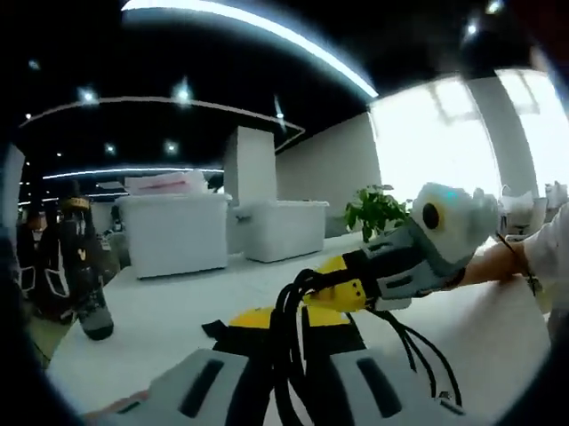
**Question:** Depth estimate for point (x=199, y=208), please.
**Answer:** 58.1 cm.

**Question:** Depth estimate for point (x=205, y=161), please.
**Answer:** 453.0 cm.

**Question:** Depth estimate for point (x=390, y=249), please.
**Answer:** 16.8 cm.

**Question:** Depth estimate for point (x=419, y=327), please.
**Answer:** 17.7 cm.

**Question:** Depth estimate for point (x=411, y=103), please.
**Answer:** 197.6 cm.

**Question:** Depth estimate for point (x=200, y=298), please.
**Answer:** 36.8 cm.

